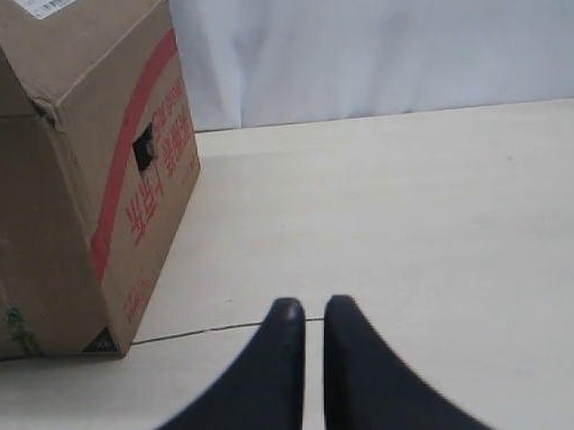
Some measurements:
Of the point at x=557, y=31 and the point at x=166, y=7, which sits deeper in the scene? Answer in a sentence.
When the point at x=557, y=31 and the point at x=166, y=7 are compared by camera distance, the farther is the point at x=557, y=31.
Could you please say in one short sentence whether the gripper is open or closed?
The gripper is nearly closed, with only a narrow gap between its fingers.
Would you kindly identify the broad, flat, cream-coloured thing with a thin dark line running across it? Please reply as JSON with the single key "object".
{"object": "work surface"}
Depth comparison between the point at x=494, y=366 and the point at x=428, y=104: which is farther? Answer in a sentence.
Comparing the point at x=494, y=366 with the point at x=428, y=104, the object at greater depth is the point at x=428, y=104.
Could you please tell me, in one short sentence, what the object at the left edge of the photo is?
It is a brown cardboard box with red printing on its side.
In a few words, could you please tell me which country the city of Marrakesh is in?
Morocco
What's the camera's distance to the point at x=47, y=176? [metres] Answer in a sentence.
The point at x=47, y=176 appears at a camera distance of 0.312 m.
